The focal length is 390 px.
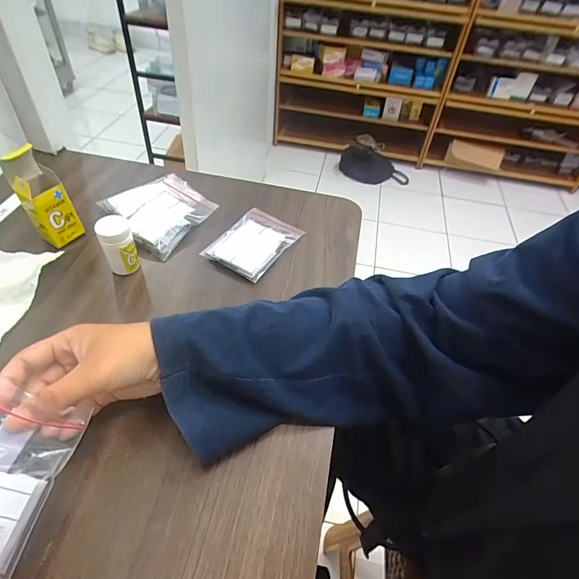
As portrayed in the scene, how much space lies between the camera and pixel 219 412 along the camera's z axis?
27.2 centimetres

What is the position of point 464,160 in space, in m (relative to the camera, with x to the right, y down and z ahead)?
(0.898, -0.663, 1.984)

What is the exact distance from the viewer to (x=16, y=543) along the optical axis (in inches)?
8.02

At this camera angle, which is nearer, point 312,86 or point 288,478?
point 288,478

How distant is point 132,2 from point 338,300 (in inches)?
60.48

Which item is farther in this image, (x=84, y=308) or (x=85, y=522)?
(x=84, y=308)

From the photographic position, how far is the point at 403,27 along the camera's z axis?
1620 millimetres

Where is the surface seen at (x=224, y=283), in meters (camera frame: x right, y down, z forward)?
(-0.065, -0.006, 0.389)

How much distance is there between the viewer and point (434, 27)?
161.0cm

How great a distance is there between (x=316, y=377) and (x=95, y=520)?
6.67 inches

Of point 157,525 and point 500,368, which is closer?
point 157,525

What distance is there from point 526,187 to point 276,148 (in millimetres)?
1334

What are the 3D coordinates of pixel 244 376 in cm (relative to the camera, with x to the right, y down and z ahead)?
(-3.2, 6.1, 27.0)

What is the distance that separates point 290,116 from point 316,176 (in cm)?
38.6

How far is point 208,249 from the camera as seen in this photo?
404 millimetres

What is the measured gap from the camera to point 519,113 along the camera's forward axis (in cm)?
185.1

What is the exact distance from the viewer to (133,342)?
25.6 centimetres

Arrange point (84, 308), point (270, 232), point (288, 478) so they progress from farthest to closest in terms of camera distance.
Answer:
point (270, 232), point (84, 308), point (288, 478)

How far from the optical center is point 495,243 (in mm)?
1762

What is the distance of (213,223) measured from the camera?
439mm

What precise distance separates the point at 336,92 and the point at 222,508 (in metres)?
2.077

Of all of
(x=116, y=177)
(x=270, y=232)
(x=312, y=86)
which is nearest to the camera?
(x=270, y=232)

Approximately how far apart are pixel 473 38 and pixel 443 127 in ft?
1.278
